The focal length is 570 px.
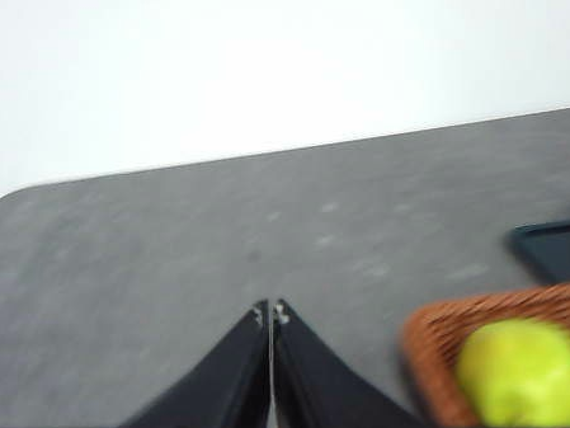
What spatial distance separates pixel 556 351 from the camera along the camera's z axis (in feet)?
1.03

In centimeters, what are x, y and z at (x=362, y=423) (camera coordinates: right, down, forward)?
(1.1, 2.9, 8.0)

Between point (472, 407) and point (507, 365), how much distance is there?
30 millimetres

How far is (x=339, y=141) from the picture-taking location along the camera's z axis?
2.694ft

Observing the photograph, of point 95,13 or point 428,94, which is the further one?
point 428,94

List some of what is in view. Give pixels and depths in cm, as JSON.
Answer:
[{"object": "brown wicker basket", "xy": [541, 311], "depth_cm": 38.5}, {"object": "green pear-like fruit", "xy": [526, 375], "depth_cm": 30.5}]

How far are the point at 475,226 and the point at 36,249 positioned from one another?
474mm

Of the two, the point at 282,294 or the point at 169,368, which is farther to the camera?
the point at 282,294

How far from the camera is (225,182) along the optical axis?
743mm

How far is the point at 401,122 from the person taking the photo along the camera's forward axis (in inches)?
32.28

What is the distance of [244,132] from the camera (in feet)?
2.61

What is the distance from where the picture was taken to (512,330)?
33.0 centimetres

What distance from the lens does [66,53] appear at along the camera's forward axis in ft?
2.34

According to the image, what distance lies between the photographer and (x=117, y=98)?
749 millimetres

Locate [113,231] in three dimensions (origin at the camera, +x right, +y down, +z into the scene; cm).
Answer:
(-19.7, 2.0, 66.0)

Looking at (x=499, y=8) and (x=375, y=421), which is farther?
(x=499, y=8)

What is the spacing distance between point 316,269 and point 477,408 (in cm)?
25.0

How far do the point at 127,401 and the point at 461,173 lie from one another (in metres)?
0.46
